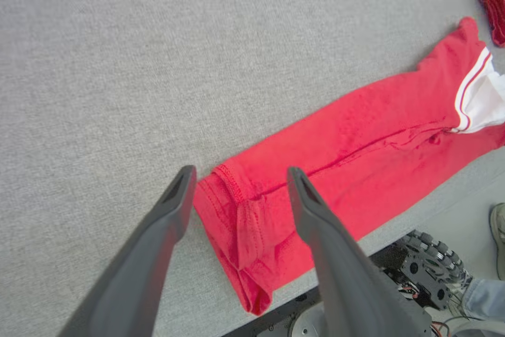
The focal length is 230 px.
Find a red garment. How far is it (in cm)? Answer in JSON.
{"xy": [357, 141], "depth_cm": 22.0}
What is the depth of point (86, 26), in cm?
18.0
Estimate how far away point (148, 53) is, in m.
0.189
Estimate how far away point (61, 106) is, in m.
0.169
